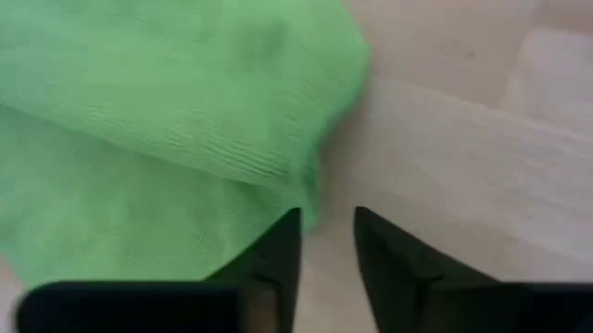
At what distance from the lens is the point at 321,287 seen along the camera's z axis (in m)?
0.142

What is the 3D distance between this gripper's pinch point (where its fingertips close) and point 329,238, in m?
0.035

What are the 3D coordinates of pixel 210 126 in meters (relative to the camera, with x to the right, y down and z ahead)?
(-0.043, -0.021, 0.149)

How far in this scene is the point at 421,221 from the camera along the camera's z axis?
0.427ft

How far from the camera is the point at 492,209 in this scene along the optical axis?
12.3cm

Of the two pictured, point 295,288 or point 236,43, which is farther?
point 236,43

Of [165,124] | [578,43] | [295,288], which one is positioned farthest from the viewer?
[165,124]

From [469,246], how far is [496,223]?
1.4cm

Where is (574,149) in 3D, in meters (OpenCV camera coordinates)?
(0.107, -0.007, 0.115)

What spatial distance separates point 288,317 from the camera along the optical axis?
71 millimetres

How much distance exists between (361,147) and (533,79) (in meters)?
0.072

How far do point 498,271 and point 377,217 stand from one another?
6.9cm

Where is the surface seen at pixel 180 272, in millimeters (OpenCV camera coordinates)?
(-64, 57, 163)

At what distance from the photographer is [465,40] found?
0.125m

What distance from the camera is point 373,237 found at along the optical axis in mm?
83

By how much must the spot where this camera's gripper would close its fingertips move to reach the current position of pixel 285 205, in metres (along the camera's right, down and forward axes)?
(-0.016, 0.000, 0.036)

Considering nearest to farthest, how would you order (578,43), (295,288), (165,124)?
(295,288) → (578,43) → (165,124)

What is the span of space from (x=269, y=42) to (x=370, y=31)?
49mm

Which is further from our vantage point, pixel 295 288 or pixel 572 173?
pixel 572 173

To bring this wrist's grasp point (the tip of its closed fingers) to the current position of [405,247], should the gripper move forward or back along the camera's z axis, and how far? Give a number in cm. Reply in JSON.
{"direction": "back", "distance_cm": 3.6}

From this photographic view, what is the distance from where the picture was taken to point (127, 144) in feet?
0.525

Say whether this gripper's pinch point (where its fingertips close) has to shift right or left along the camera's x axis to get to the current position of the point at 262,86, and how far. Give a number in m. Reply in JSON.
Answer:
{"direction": "left", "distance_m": 0.028}

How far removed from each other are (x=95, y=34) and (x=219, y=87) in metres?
0.089

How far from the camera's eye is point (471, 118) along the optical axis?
12.5 centimetres

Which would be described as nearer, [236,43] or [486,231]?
[486,231]

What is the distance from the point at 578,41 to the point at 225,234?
0.562 ft

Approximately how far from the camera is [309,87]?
140 millimetres
